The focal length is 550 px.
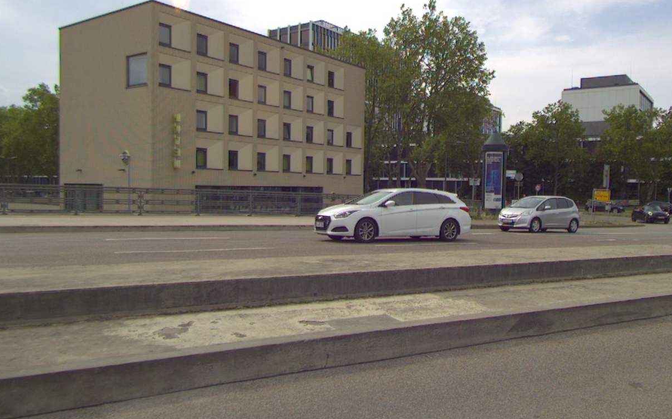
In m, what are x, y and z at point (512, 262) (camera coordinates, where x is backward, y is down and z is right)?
(-7.84, 0.74, 2.57)

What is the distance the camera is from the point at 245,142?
1802 inches

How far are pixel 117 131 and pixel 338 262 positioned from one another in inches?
1495

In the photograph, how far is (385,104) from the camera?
198 ft

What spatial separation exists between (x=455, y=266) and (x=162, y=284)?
12.3ft

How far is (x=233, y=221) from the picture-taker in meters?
19.0

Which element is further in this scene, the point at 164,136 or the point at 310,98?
the point at 310,98

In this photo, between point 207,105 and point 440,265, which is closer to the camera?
point 440,265

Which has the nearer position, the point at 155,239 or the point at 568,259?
the point at 568,259

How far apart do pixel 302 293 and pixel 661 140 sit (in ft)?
246

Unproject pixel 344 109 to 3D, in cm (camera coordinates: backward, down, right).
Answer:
(-5619, -995, 86)

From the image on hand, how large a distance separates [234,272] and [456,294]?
8.62 ft

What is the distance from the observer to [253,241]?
13.1 m

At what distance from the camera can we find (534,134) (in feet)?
247

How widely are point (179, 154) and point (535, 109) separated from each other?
55.0 metres

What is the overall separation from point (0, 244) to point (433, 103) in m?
55.2

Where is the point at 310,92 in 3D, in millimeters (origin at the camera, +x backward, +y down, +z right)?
(-52107, -10786, -2373)

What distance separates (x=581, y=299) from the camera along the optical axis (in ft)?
21.4

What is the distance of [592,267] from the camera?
8689 mm

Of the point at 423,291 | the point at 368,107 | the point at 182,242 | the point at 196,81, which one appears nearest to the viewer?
the point at 423,291

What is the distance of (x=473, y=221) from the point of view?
1608 cm

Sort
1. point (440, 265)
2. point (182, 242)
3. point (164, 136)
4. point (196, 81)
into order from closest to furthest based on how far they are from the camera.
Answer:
point (440, 265)
point (182, 242)
point (164, 136)
point (196, 81)

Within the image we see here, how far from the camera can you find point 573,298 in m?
6.46
